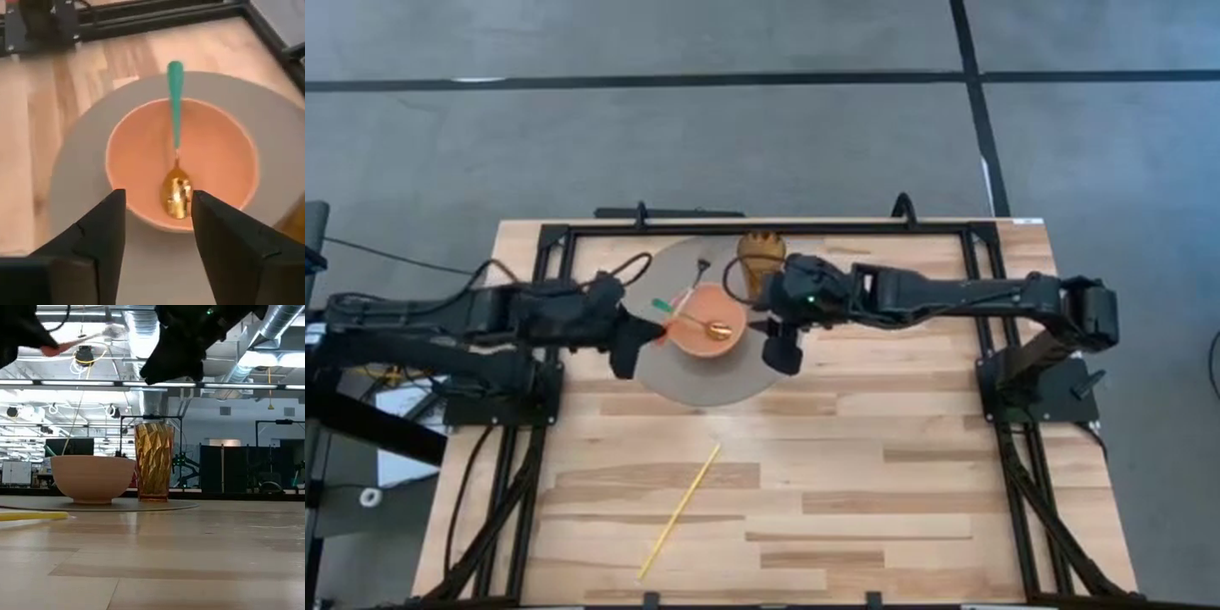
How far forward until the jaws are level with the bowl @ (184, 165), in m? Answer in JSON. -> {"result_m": 0.217}
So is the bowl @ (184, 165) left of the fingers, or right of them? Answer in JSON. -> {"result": "right"}
